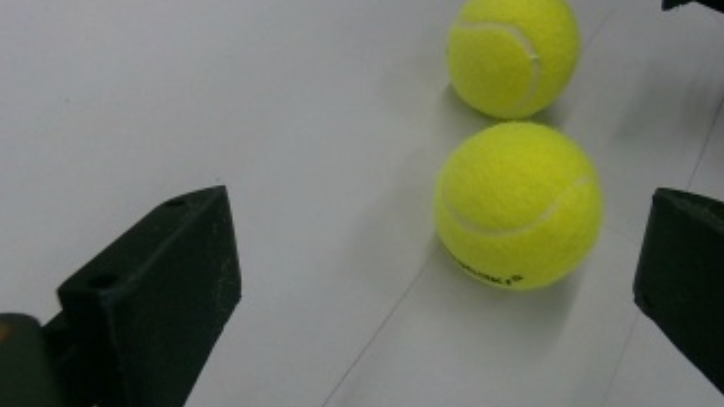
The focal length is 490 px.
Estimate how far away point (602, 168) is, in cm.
26.5
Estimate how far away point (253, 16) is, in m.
0.283
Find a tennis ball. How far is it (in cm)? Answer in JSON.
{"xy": [517, 204], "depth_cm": 16.9}
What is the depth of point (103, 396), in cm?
6.8
